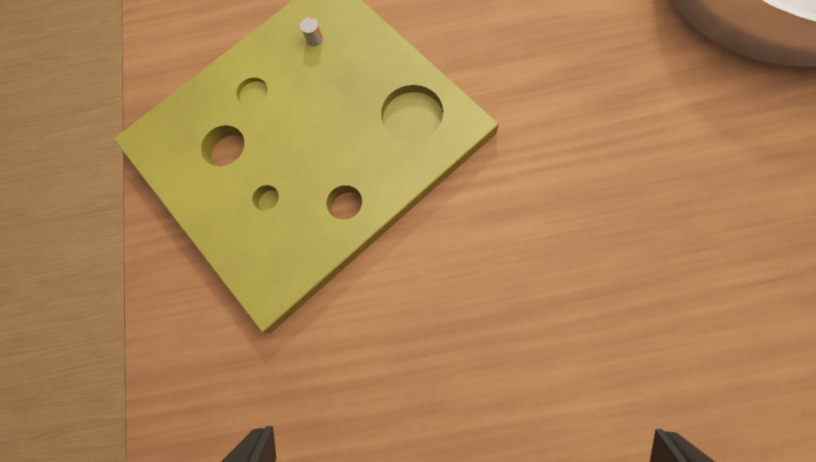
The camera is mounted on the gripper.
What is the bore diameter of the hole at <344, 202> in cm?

1.5

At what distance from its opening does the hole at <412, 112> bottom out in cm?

0.6

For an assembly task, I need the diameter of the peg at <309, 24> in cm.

0.8

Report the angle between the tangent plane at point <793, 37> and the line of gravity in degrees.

10

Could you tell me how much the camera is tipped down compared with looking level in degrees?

75

